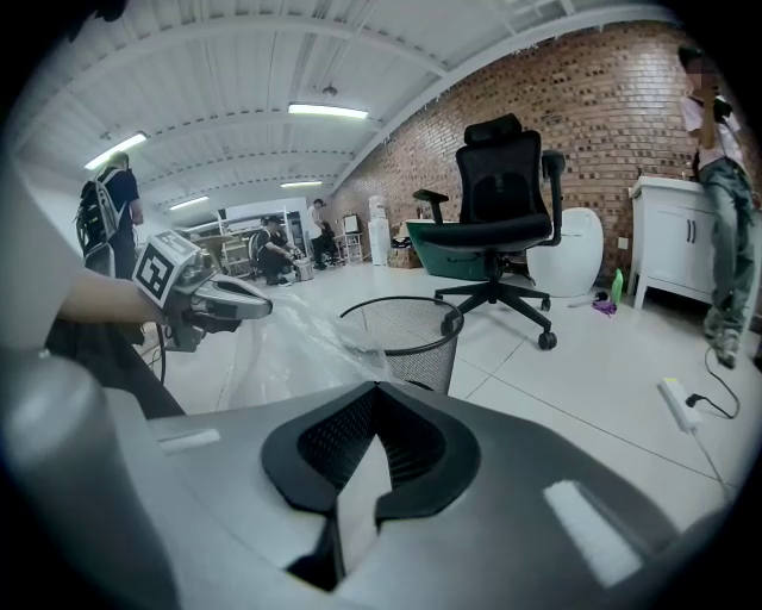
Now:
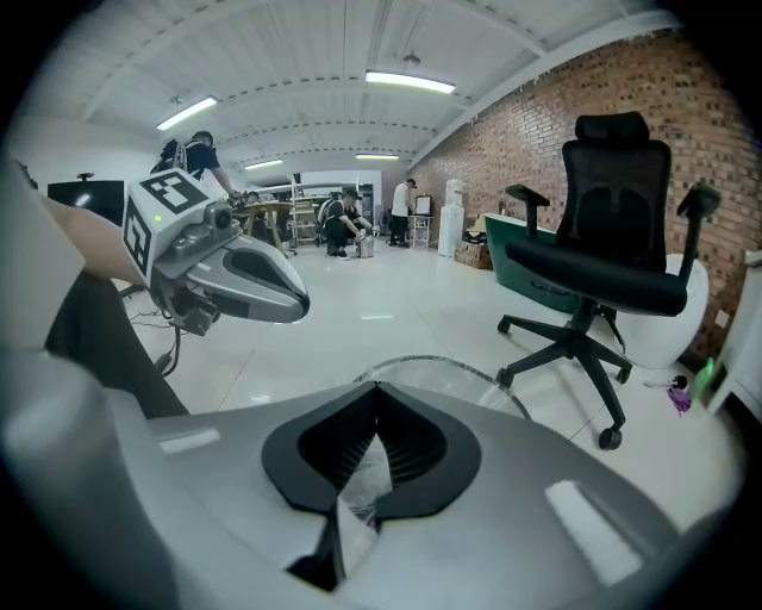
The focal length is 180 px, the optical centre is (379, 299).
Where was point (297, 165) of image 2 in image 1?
[222, 200]
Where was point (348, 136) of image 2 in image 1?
[271, 166]
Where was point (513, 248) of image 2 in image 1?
[425, 233]
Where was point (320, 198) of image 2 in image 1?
[249, 231]
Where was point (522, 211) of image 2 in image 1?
[431, 210]
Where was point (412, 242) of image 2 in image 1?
[347, 259]
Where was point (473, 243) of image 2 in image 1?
[401, 248]
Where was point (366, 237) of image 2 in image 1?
[302, 261]
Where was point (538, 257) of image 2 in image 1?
[441, 234]
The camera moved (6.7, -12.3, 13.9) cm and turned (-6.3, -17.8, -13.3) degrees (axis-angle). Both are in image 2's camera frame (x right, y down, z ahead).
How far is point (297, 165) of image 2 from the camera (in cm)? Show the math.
In image 1: (222, 200)
Lens distortion: too large to triangulate
Depth ≈ 462.5 cm
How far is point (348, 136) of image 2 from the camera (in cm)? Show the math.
In image 1: (271, 166)
Lens distortion: too large to triangulate
Depth ≈ 362.2 cm
